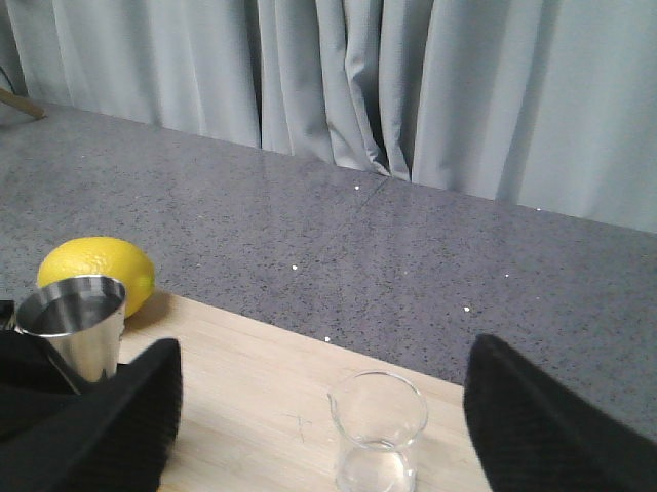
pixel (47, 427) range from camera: 3.0 in
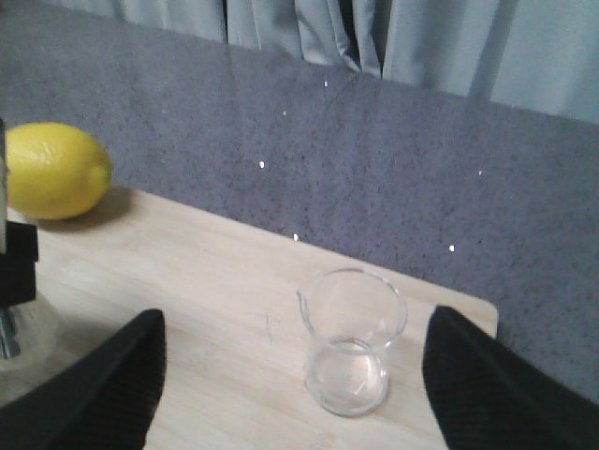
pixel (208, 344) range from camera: 10.3 in
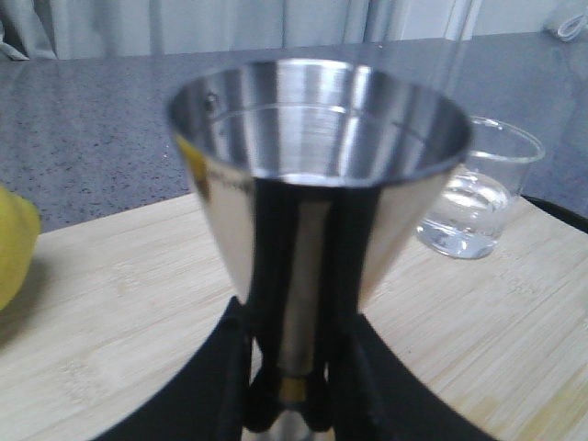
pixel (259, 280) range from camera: 2.9 in
